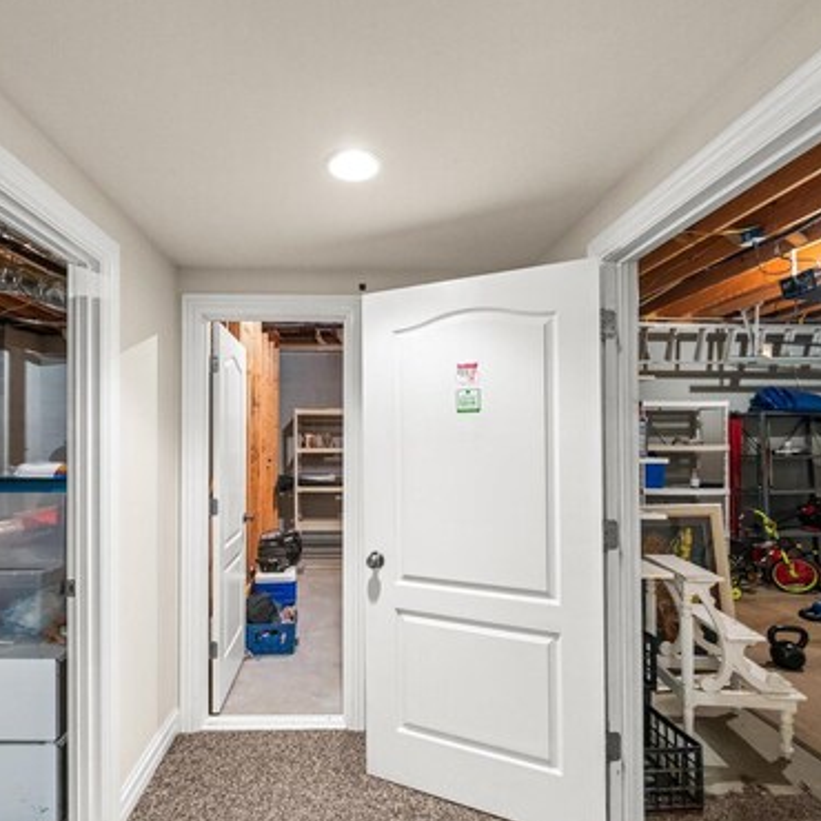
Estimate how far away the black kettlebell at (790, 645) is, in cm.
345.5
